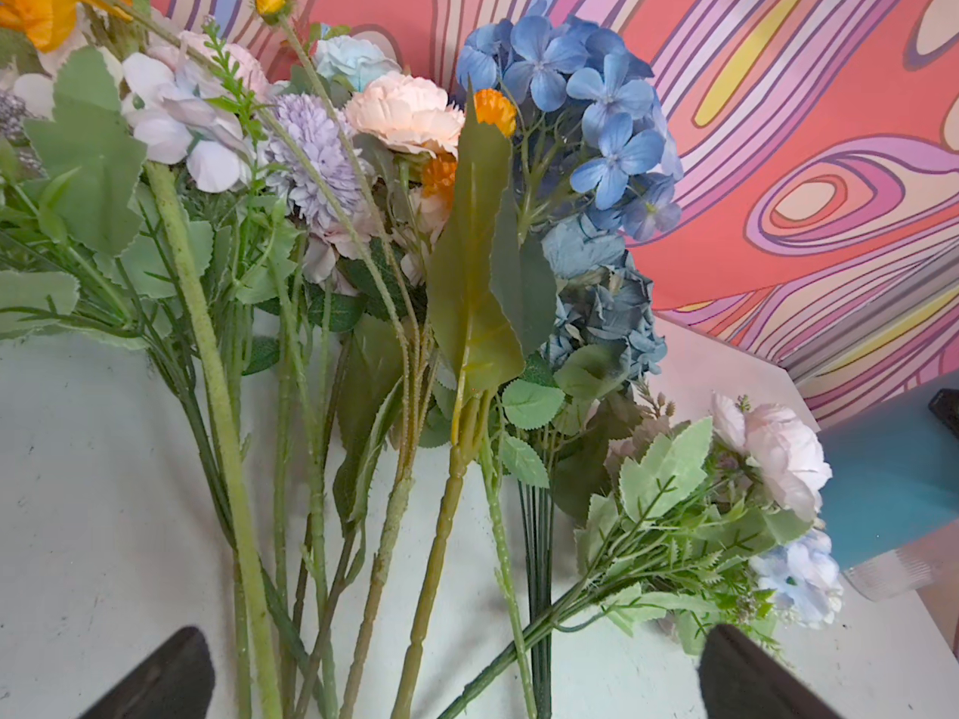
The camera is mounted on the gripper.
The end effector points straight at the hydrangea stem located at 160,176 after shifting 0.120 m left and 0.060 m up.
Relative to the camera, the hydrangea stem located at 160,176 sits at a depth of 0.210 m.
